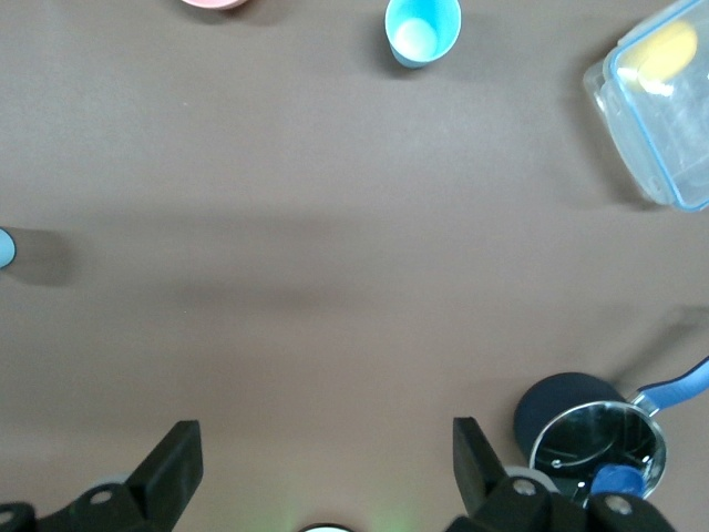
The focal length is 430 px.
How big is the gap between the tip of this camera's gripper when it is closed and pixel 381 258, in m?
0.42

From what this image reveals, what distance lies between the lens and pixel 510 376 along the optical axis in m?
0.60

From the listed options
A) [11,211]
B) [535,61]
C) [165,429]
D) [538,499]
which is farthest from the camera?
[165,429]

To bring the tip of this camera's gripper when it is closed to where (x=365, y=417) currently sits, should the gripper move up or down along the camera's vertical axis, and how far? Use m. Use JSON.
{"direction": "down", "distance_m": 0.159}

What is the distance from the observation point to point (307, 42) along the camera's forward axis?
513 millimetres

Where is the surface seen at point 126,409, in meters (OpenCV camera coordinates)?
(-0.344, 0.212, 0.634)

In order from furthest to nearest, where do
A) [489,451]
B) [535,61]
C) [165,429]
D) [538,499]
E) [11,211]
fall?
[165,429] > [11,211] > [535,61] > [489,451] > [538,499]

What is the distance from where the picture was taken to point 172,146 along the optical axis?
0.55 meters

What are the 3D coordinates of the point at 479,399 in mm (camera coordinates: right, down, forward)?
(175, 189, 614)

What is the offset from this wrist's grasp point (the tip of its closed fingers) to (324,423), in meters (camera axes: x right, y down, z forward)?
(-0.038, 0.171, 0.468)

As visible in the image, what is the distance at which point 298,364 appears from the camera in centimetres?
61.0

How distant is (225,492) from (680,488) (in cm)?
69.1

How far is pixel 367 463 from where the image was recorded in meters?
0.65

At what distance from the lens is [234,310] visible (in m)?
0.59

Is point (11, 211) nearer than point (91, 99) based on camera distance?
No

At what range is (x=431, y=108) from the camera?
0.53m

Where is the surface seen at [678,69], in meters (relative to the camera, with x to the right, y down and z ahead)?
(0.342, -0.211, 0.453)

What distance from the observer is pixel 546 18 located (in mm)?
497

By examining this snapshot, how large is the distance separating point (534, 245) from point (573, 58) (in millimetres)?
228

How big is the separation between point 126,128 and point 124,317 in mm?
258

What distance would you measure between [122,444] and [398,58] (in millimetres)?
674

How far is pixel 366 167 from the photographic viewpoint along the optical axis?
21.47 inches

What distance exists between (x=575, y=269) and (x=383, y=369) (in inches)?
11.49

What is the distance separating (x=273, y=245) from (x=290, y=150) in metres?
0.13

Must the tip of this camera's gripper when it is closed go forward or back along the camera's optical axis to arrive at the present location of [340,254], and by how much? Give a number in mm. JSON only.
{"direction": "forward", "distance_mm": 408}

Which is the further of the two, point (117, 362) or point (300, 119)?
point (117, 362)
